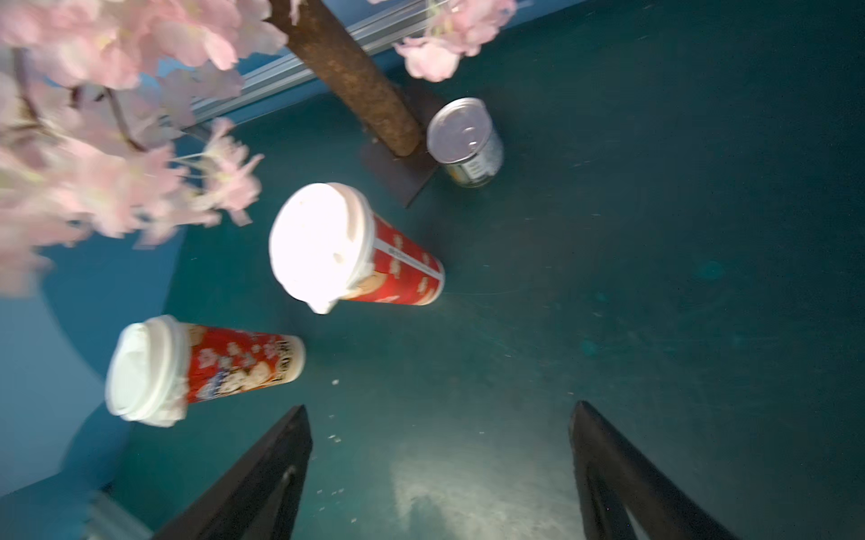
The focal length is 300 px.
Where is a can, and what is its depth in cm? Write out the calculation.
Position in the image: (464, 143)
Edge pixels: (435, 158), (495, 130)
Span in pixels = sqrt((495 - 435)^2 + (158 - 130)^2) = 66 px
Actual span: about 7.0 cm
Depth = focal length * actual span / span in pixels = 300 * 7.0 / 66 = 31.8 cm
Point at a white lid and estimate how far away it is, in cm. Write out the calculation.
Position in the image: (322, 231)
Edge pixels: (280, 282), (366, 201)
Span in pixels = sqrt((366 - 280)^2 + (282 - 201)^2) = 118 px
Actual span: about 9.6 cm
Depth = focal length * actual span / span in pixels = 300 * 9.6 / 118 = 24.4 cm
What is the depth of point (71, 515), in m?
0.567
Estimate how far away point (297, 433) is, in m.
0.090
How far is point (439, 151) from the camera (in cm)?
34.4
